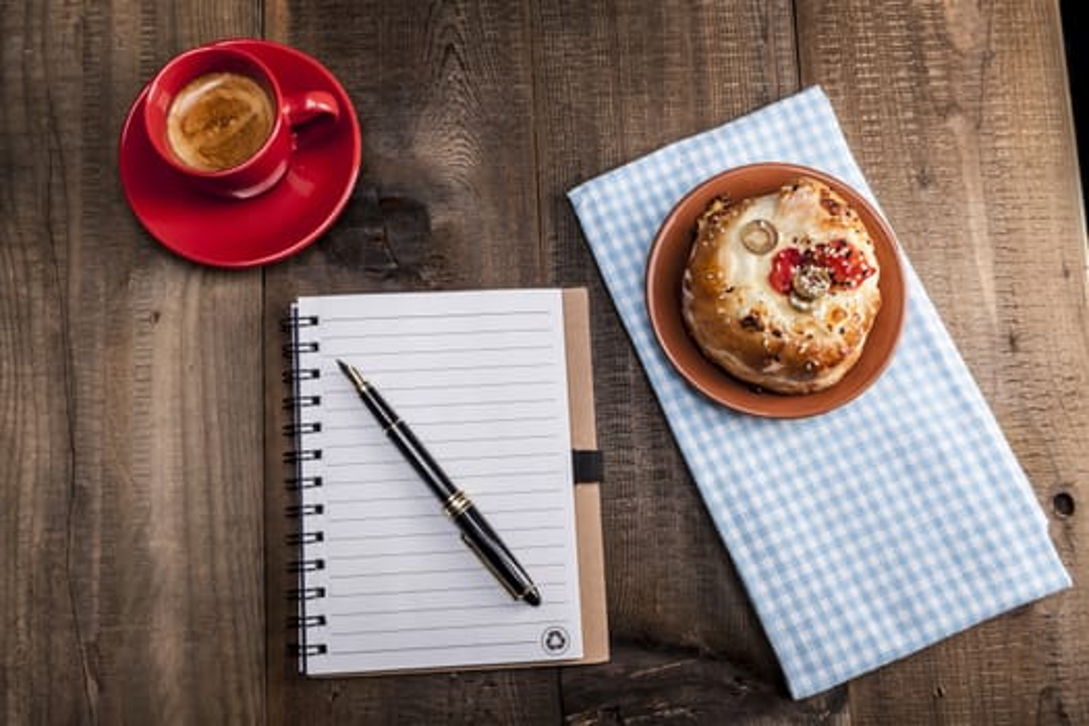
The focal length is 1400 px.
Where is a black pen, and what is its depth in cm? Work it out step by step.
Location: (449, 494)
Opposite edges: (341, 361), (536, 606)
Span in pixels = √((536 - 341)² + (606 - 361)²) = 313 px
Actual span ≈ 14.7 cm
Distance from the camera = focal length · actual span / span in pixels = 1400 · 14.7 / 313 = 65.8 cm
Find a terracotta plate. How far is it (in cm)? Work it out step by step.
Location: (714, 374)
Opposite edges: (652, 245), (890, 355)
Span in pixels = √((890 - 652)² + (355 - 245)²) = 262 px
Actual span ≈ 12.4 cm
Distance from the camera = focal length · actual span / span in pixels = 1400 · 12.4 / 262 = 66.3 cm
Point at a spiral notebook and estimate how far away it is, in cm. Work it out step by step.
Location: (482, 442)
Opposite edges: (444, 293), (444, 666)
Span in pixels = 666 - 293 = 373 px
Actual span ≈ 17.9 cm
Distance from the camera = focal length · actual span / span in pixels = 1400 · 17.9 / 373 = 67.2 cm
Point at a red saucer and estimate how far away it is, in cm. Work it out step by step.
Location: (262, 212)
Opposite edges: (146, 227), (357, 131)
Span in pixels = √((357 - 146)² + (227 - 131)²) = 232 px
Actual span ≈ 11.4 cm
Distance from the camera = focal length · actual span / span in pixels = 1400 · 11.4 / 232 = 68.8 cm
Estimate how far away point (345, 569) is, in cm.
66.4
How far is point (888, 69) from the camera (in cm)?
71.2
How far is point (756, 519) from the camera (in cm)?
67.0
